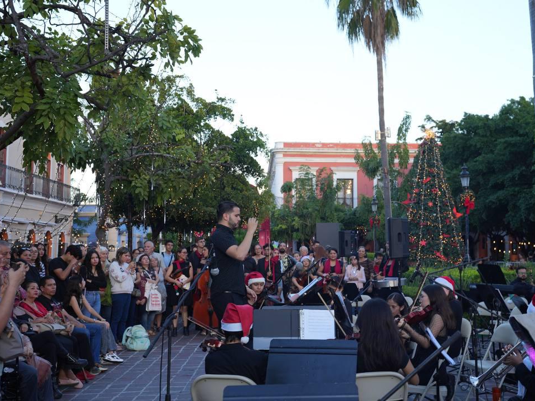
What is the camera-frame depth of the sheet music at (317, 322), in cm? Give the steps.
Edge pixels: (299, 324), (334, 324)
True size across the view ≈ 30.2 cm
Apparent size = 334 − 299 = 35 px
Focal length ≈ 640 px
Distance from the camera = focal length × true size / apparent size = 640 × 30.2 / 35 = 552.2 cm
